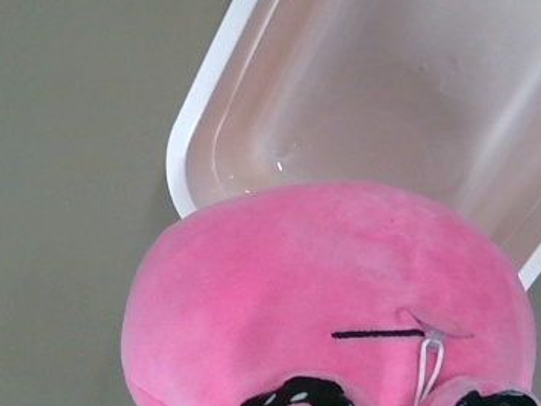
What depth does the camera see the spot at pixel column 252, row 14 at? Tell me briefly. Around 340 mm.
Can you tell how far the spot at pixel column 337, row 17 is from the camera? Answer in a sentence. The camera is 456 mm from the spot at pixel column 337, row 17.
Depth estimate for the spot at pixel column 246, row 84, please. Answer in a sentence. That's 430 mm.
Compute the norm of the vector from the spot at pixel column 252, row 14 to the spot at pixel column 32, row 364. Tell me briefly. Straight line: 417 mm.
